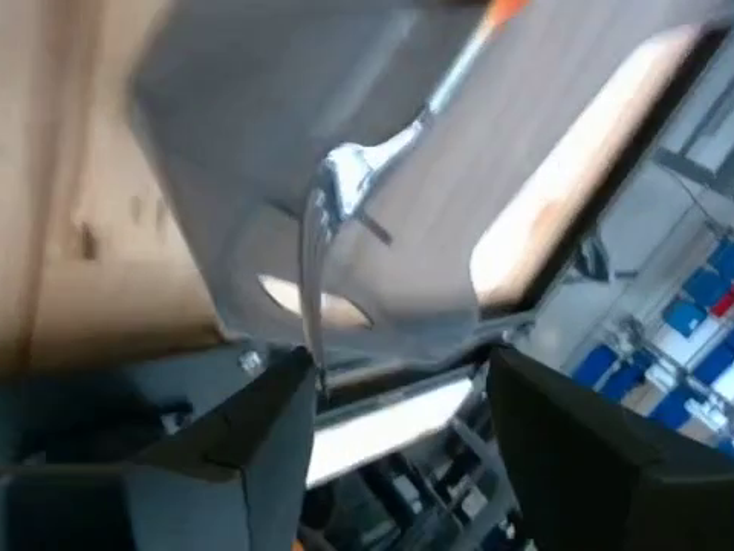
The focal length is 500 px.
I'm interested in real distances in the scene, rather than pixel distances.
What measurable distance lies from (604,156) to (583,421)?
0.370 meters

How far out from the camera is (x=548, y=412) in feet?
0.262

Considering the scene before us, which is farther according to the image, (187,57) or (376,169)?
(376,169)

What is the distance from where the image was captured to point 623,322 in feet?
13.311

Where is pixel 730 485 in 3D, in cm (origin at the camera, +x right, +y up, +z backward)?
(3.5, -2.0, -4.7)

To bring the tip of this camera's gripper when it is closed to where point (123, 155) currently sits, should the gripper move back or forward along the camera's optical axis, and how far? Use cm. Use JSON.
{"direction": "forward", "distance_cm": 4.4}

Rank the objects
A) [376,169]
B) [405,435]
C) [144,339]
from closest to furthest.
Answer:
[144,339], [376,169], [405,435]

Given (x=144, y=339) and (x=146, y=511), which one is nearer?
(x=146, y=511)

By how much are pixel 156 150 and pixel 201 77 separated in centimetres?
2.7

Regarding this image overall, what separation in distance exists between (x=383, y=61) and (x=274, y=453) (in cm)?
16.2

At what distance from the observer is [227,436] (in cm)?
6.5

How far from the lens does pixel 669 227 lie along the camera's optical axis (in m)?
3.490

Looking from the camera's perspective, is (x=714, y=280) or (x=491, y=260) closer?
(x=491, y=260)

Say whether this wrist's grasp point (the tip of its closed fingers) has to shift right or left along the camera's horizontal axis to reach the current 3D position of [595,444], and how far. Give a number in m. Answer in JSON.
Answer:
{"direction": "right", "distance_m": 0.022}

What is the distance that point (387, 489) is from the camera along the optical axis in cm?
275.4

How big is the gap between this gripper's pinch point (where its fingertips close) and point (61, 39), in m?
0.120

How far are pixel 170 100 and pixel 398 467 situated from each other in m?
3.037

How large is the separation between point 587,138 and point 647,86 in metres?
0.060

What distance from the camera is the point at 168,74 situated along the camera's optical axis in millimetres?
146

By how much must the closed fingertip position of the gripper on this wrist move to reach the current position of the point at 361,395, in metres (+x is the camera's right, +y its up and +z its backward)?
(-0.013, -0.064, -0.235)

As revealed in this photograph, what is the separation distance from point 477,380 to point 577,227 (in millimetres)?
174

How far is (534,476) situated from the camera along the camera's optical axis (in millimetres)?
85

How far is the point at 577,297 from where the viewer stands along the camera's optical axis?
3.501 metres

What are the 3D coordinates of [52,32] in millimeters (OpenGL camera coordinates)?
(-80, 61, -124)

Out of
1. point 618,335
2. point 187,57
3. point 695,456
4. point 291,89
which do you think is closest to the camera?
point 695,456

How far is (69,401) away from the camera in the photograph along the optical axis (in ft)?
0.576

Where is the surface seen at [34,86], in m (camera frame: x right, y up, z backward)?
(-0.087, 0.050, -0.128)
